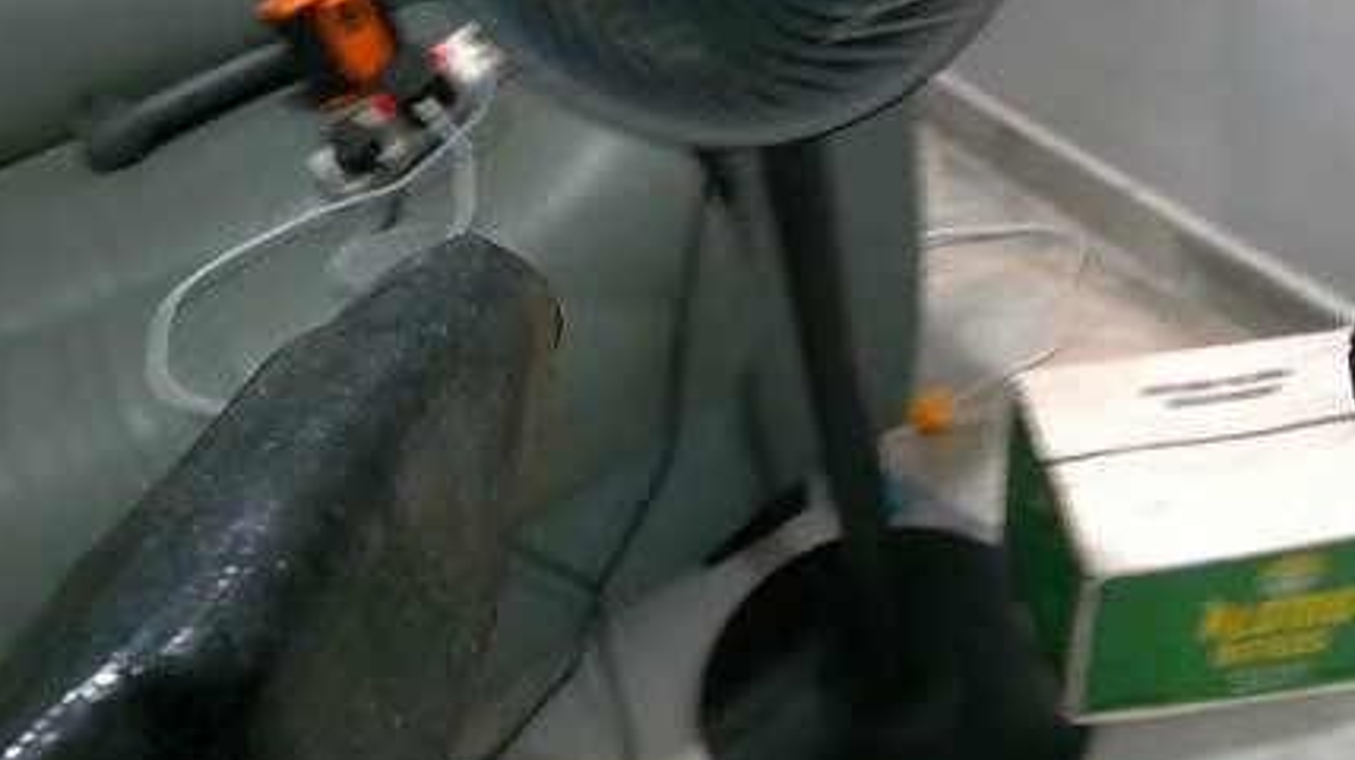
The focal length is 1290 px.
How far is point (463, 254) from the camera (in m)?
0.10
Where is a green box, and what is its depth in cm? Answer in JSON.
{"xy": [1220, 558], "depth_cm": 83.0}
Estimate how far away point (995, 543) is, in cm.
108.8
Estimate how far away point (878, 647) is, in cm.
92.4
